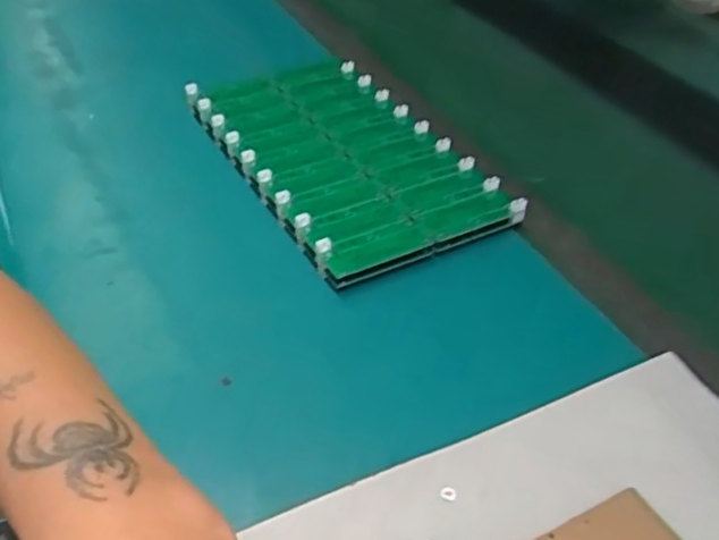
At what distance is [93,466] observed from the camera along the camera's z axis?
0.235 metres

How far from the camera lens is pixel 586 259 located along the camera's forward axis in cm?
45.8

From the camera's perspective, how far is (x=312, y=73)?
607 millimetres

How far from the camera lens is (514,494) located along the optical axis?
323 mm

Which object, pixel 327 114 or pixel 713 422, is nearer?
pixel 713 422

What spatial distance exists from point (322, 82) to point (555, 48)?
30.3 centimetres

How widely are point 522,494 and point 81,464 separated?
0.612 feet

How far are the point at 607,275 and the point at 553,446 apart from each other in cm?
15.2

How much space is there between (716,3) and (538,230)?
452 mm

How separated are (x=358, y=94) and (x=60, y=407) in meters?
0.396

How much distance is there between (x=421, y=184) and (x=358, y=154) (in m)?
0.052

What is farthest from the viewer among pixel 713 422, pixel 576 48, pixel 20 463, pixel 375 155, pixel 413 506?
pixel 576 48

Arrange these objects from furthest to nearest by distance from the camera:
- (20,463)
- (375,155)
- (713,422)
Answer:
(375,155)
(713,422)
(20,463)

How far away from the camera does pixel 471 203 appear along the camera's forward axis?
1.560 ft

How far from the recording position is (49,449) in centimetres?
24.2

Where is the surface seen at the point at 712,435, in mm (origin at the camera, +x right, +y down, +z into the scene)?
(168, 78, 349)

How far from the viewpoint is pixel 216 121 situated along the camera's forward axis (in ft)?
1.784

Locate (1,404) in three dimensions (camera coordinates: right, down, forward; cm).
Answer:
(-12.7, 4.8, 26.1)

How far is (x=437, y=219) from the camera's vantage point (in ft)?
1.516

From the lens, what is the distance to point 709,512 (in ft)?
1.049

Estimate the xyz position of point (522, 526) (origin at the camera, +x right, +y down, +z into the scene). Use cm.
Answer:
(7.0, 11.0, 31.4)

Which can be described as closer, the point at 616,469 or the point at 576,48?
the point at 616,469

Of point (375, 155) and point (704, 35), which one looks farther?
point (704, 35)
